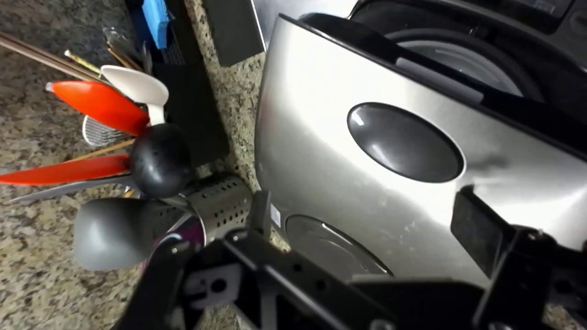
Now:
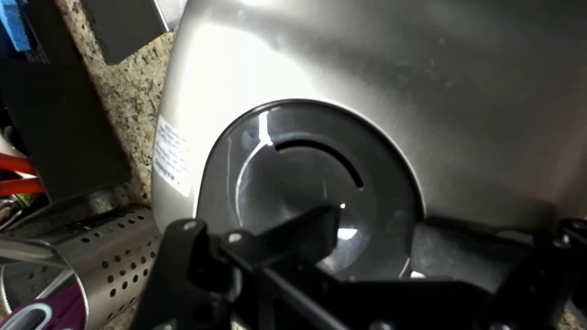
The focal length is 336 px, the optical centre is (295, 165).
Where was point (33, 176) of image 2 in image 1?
hidden
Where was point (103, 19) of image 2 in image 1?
[222, 31]
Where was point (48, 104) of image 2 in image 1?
[184, 97]
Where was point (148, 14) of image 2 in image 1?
[257, 33]
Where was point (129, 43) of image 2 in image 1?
[239, 53]
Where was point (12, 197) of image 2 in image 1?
hidden
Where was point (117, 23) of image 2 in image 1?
[232, 36]
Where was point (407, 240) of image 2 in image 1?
moved
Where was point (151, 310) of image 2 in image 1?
on the gripper
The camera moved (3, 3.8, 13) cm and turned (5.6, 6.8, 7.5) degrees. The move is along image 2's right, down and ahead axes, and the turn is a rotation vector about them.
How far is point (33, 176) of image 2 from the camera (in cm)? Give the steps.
Match in image 1: hidden, so can't triangulate
Depth by eye ≈ 33.0 cm
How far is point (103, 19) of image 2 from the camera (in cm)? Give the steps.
Match in image 1: (222, 31)
Lens distortion: small
With the camera's turn undone = (222, 31) rotated by (-5.6, -6.8, -7.5) degrees = (167, 77)
Parallax in x = 167 - 103 = 64 px
Pixels from centre = 167 - 295 = -128 px
Depth = (focal length × move right - pixels from centre × move ahead) / parallax = (336 × 3 - (-128) × 13) / 64 = (1008 - (-1664)) / 64 = 2672 / 64 = 41.8 cm
